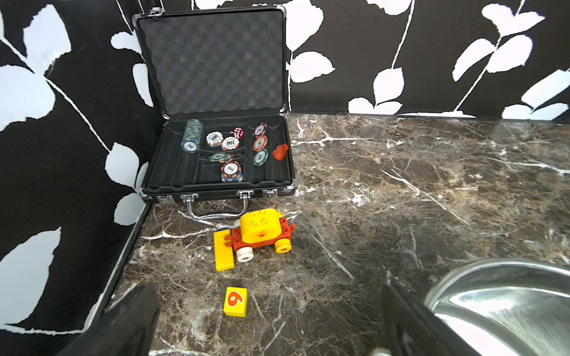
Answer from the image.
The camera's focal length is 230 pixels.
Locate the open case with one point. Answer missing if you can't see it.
(x=218, y=70)

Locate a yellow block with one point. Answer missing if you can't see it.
(x=236, y=301)

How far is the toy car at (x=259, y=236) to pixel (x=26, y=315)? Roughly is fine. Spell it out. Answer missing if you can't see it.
Thirty centimetres

